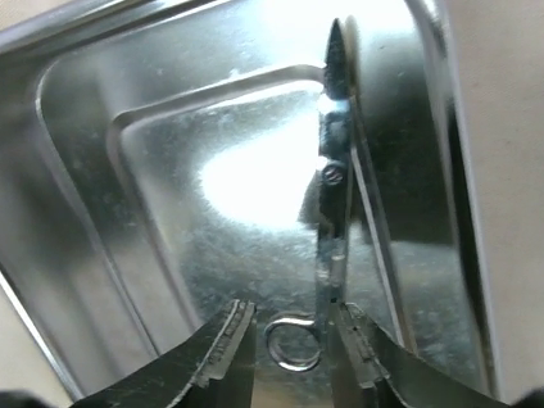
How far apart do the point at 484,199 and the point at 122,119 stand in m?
0.123

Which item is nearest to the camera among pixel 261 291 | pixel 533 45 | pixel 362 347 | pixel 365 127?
pixel 362 347

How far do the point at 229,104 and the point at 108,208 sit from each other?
0.070 m

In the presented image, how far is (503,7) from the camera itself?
12.9cm

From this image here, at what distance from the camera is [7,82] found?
0.601 ft

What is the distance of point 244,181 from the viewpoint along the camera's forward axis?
176 millimetres

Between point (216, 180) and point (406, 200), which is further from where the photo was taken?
point (216, 180)

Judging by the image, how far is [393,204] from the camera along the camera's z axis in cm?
16.0

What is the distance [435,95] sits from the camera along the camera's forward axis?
0.142 m

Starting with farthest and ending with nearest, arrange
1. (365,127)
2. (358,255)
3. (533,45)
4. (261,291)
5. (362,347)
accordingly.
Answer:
(261,291), (358,255), (365,127), (533,45), (362,347)

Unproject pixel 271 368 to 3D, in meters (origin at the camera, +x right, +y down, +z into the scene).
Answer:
(0.000, 0.070, 0.211)

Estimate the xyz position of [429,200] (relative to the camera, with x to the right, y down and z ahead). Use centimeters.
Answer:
(4.9, -0.1, 15.7)

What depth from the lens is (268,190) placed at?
0.571 ft

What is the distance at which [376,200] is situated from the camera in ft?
0.529

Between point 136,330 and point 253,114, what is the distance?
0.120 metres

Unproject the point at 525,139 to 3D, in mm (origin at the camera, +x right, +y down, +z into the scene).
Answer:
(71, -18, 140)

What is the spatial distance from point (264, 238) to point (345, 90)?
64 mm

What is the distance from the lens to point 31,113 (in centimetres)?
19.1

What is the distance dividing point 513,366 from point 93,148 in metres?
0.172

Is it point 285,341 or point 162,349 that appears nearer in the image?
point 285,341

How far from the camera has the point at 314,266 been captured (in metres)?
0.175

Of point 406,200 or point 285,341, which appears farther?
point 285,341

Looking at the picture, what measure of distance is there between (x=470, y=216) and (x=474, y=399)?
0.089 meters
